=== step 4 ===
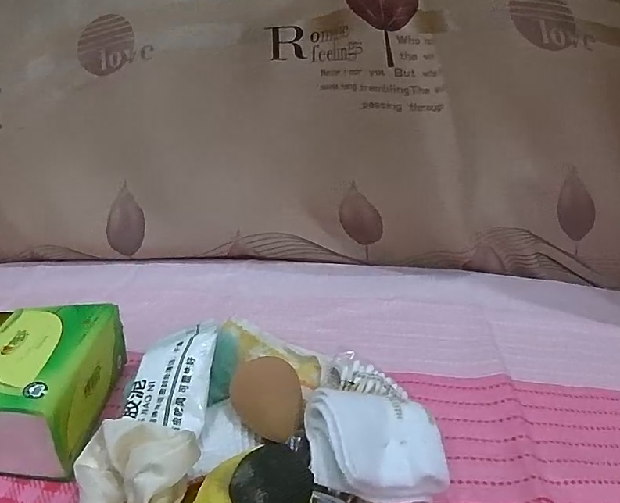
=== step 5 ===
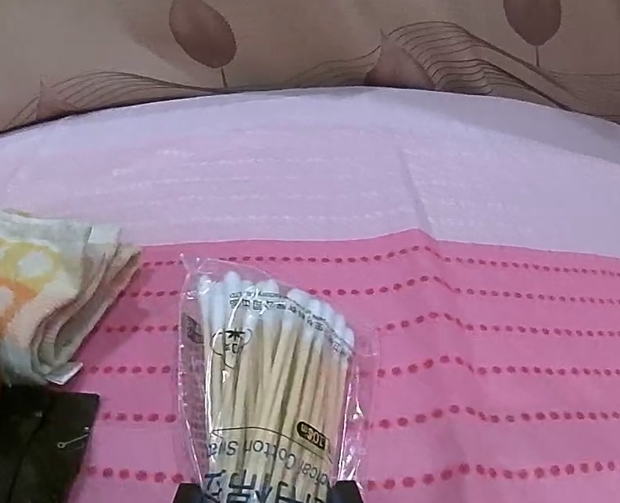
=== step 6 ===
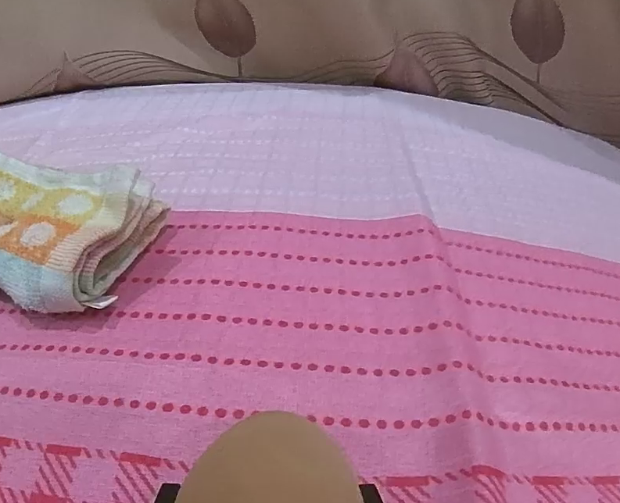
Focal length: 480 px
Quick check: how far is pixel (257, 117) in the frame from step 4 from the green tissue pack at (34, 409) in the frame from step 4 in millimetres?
383
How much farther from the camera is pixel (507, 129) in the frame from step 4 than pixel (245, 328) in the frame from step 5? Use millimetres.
365
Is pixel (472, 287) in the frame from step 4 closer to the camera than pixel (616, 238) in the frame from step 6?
no
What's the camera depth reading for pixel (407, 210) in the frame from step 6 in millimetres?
239
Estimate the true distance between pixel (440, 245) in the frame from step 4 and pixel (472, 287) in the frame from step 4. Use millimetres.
60
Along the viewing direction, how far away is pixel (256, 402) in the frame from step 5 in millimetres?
110
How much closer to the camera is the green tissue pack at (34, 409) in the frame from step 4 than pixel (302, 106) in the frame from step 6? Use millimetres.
120
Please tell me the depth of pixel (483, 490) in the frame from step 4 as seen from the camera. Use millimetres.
249
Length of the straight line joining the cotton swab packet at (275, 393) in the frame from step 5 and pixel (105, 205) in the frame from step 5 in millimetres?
176
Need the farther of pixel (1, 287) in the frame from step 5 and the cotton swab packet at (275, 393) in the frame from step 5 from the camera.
pixel (1, 287) in the frame from step 5
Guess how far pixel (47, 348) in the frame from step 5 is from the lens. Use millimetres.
136
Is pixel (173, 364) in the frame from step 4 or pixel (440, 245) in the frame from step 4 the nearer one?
pixel (173, 364) in the frame from step 4
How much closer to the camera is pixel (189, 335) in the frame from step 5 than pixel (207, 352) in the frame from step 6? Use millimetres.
27
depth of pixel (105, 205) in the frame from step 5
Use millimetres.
243
